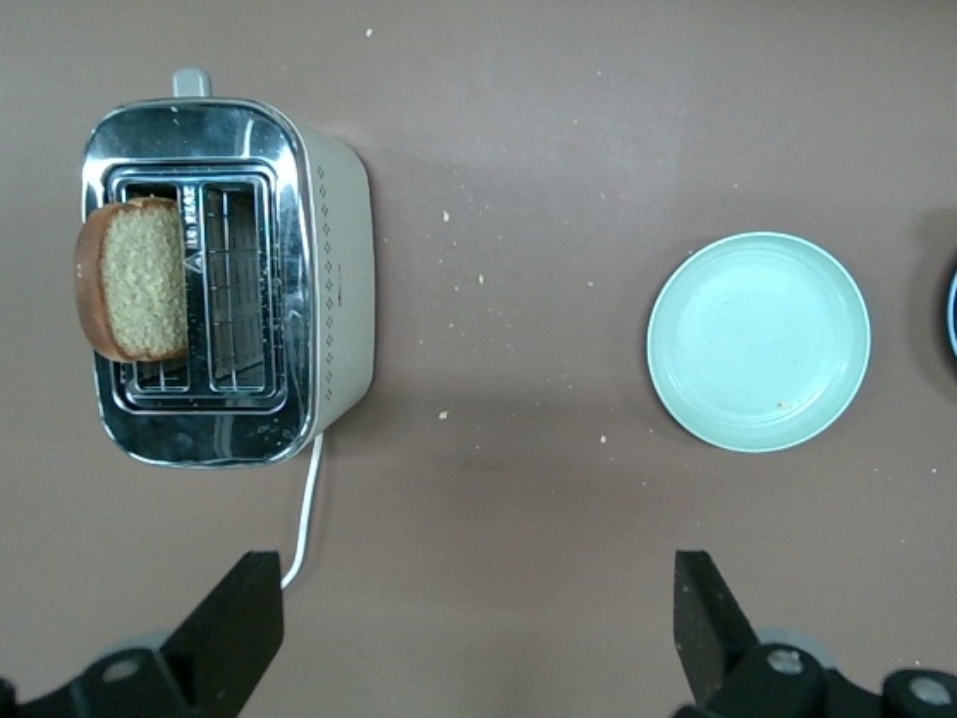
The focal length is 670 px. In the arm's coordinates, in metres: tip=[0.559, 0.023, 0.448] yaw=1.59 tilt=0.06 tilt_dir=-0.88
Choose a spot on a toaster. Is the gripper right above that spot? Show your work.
Toaster: pixel (337, 289)
Spot straight below the gripper: (533, 320)
Offset right in the image ≈ -0.139 m
Offset up in the image ≈ 0.043 m
Image right, in the arm's axes = (cos(yaw), sin(yaw)) = (cos(1.59), sin(1.59)) = (-0.019, 1.000)
Image up, in the arm's axes = (-sin(yaw), cos(yaw)) = (-1.000, -0.019)
Move = offset right × image right + offset up × image up = -0.139 × (-0.019, 1.000) + 0.043 × (-1.000, -0.019) = (-0.040, -0.140) m
New position = tip + move = (0.559, 0.023) + (-0.040, -0.140) = (0.519, -0.117) m
Distance to move = √((-0.040)² + (-0.140)²) = 0.146 m
Lined up (within 0.02 m)? 0.146 ≥ 0.02, so no
